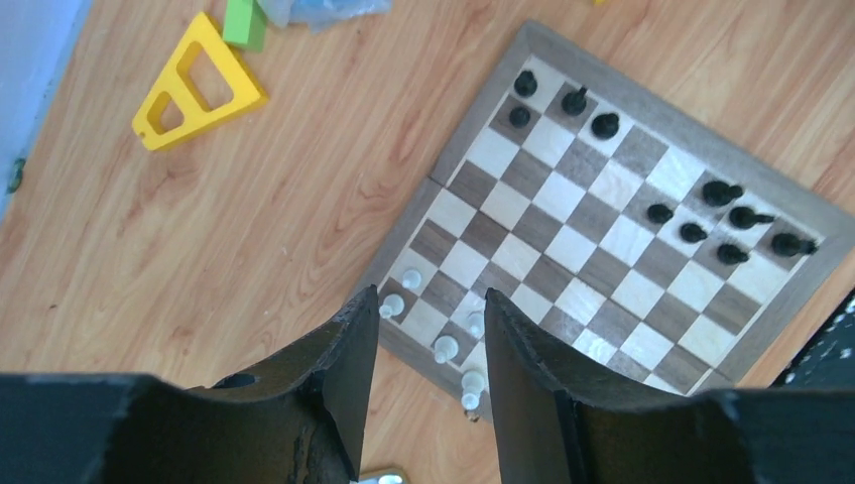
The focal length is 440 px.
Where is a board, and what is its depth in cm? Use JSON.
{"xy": [523, 222], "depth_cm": 34.6}
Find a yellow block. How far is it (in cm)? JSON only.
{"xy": [173, 86], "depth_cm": 39.8}
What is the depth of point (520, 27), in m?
0.33
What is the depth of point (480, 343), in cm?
36.2
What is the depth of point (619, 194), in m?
0.33
